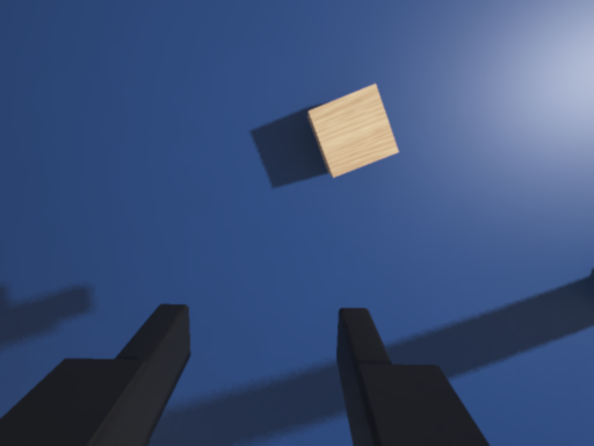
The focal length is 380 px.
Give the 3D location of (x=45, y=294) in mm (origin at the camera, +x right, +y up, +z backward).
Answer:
(-238, -68, -365)

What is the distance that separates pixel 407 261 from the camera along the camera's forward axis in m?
0.35

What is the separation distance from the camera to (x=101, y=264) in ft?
1.18

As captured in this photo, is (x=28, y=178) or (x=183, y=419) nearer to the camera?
(x=28, y=178)

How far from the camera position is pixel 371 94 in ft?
0.91

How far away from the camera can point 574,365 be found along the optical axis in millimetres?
370

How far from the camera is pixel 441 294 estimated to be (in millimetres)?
358

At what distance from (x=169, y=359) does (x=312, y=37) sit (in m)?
0.28

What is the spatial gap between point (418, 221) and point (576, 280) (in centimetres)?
15.7

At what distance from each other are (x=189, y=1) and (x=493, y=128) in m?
0.28

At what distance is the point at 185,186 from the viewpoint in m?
0.34

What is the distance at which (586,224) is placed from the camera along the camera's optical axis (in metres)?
0.34

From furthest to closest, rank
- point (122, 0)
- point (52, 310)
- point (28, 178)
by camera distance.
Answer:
point (52, 310) → point (28, 178) → point (122, 0)

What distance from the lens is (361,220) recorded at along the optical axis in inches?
13.63

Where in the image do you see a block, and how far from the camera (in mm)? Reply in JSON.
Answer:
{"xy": [353, 131], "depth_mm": 282}

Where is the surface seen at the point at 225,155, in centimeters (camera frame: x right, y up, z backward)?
(-6.3, 6.0, -33.7)

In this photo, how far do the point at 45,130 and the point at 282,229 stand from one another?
224mm

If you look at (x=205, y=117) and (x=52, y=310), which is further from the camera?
(x=52, y=310)
